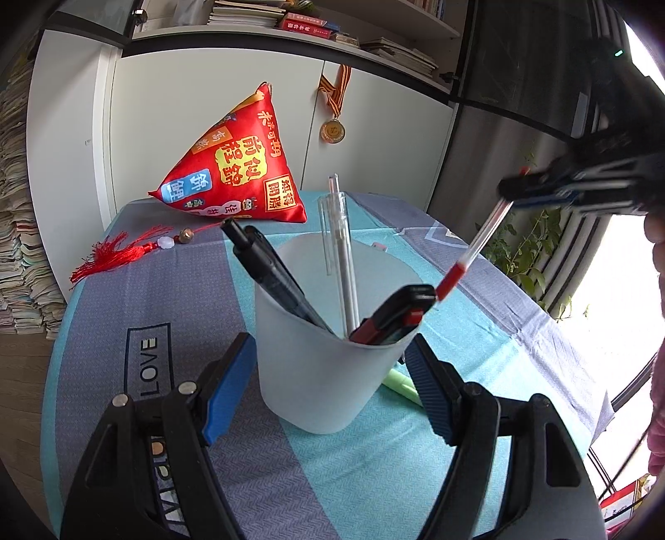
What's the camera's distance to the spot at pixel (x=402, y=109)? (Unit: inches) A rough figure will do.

The depth is 26 in.

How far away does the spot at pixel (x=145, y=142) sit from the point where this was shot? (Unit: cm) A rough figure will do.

41 cm or so.

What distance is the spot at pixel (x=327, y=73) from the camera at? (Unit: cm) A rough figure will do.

Looks like 51 cm.

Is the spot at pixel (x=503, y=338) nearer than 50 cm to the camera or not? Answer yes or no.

Yes.

